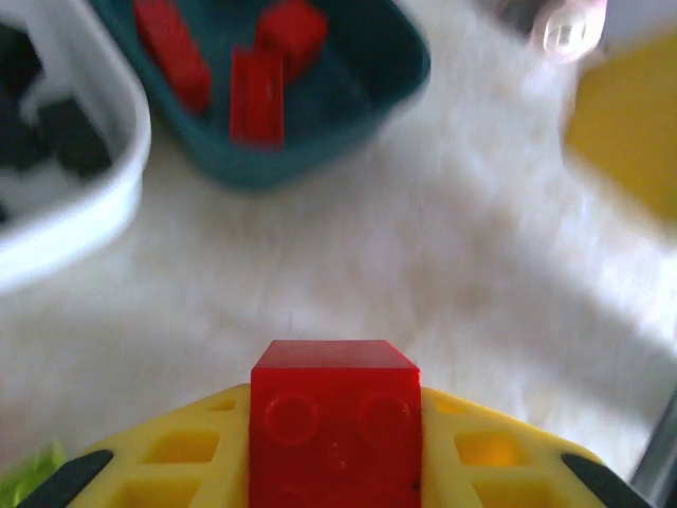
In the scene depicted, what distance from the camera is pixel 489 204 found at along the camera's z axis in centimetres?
31.1

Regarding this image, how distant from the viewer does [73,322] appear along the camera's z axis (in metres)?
0.21

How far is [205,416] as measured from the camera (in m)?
0.08

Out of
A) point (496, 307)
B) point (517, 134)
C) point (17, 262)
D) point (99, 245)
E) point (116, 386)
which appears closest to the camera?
point (17, 262)

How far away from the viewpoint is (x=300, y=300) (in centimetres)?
24.6

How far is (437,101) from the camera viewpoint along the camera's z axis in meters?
0.33

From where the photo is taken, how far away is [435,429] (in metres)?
0.07

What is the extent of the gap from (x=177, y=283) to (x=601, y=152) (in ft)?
0.67

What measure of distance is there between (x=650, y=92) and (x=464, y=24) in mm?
356

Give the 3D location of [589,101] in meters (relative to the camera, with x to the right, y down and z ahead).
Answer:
(0.056, -0.034, 0.089)

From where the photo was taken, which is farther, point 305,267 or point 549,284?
point 549,284

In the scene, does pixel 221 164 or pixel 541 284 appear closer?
pixel 221 164

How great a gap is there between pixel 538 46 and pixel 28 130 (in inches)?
16.17

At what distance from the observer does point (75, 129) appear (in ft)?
0.68

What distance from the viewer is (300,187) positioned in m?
0.27

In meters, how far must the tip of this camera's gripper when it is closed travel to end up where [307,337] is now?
0.15

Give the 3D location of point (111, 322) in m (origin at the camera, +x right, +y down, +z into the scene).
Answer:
(-0.113, 0.033, 0.213)

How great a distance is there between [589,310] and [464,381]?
0.12 meters

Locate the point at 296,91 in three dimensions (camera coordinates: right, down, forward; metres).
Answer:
(-0.024, -0.117, 0.293)

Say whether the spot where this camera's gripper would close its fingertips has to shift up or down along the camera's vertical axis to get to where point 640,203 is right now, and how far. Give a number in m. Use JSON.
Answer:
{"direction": "up", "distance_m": 0.045}

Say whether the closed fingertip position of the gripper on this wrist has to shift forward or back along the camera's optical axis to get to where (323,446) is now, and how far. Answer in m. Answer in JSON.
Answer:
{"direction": "back", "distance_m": 0.021}

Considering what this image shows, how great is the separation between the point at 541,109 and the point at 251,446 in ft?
1.29

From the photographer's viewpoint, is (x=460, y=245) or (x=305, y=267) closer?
(x=305, y=267)

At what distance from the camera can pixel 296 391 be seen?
7.4 cm

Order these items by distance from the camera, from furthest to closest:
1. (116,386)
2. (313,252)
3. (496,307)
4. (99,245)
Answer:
(496,307) > (313,252) > (99,245) > (116,386)

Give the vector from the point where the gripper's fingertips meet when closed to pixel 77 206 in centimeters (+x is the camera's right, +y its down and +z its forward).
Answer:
(-10.2, -5.4, 7.1)

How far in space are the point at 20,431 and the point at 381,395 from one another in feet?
0.64
